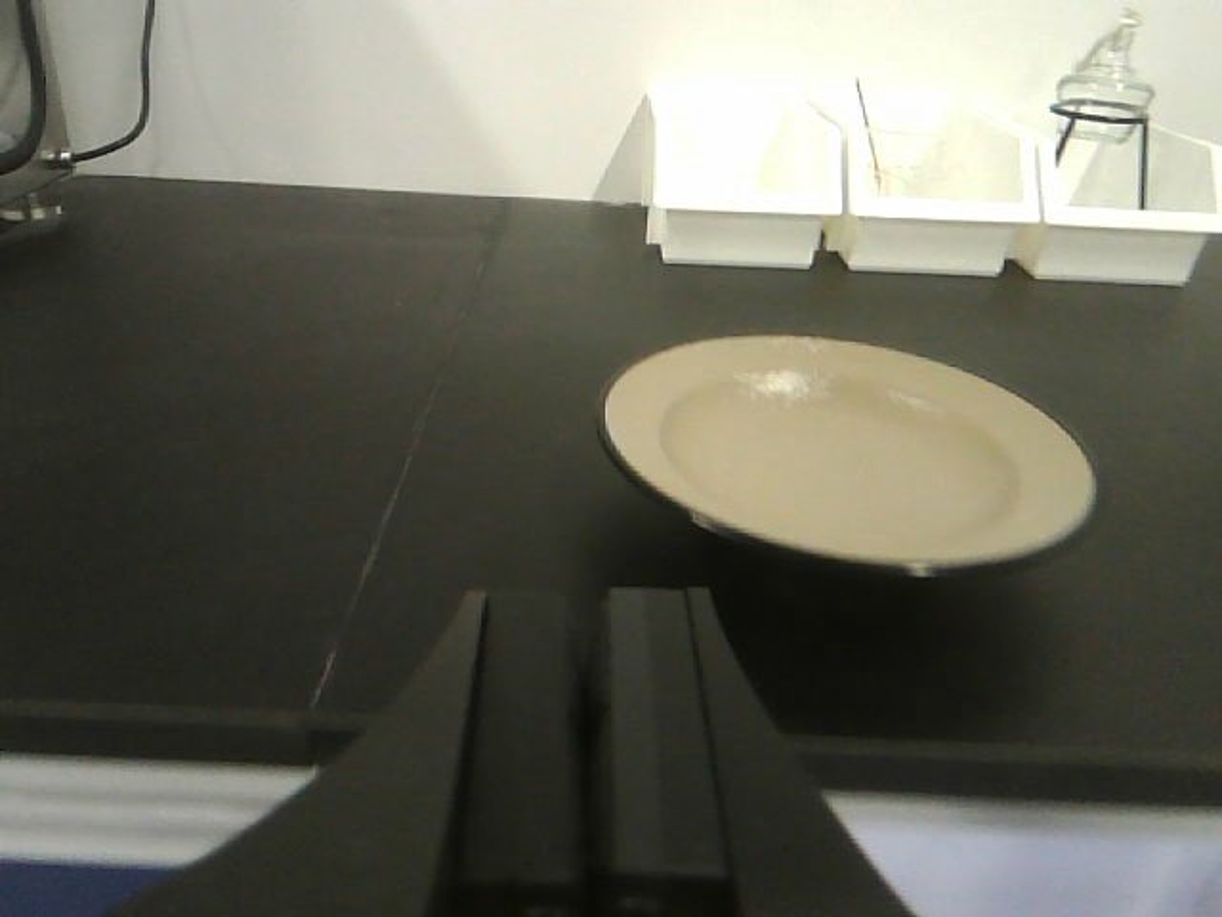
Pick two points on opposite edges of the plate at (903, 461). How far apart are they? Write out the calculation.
Physical size ≈ 21.6 cm
Opposite edges: (603, 407), (1094, 496)
Size in pixels = sqrt((1094 - 603)^2 + (496 - 407)^2) = 499 px
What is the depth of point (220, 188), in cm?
98.7
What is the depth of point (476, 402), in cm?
56.4
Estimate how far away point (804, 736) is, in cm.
33.8
